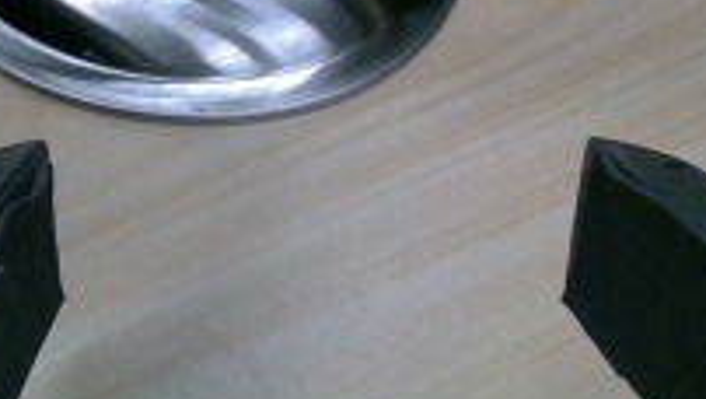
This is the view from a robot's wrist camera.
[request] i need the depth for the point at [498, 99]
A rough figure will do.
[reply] 18 cm
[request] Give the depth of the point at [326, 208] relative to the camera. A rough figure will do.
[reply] 15 cm
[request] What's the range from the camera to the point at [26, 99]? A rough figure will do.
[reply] 15 cm
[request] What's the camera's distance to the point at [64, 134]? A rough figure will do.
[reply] 15 cm
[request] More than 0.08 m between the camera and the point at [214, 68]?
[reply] yes
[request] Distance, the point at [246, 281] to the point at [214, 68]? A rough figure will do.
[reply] 5 cm
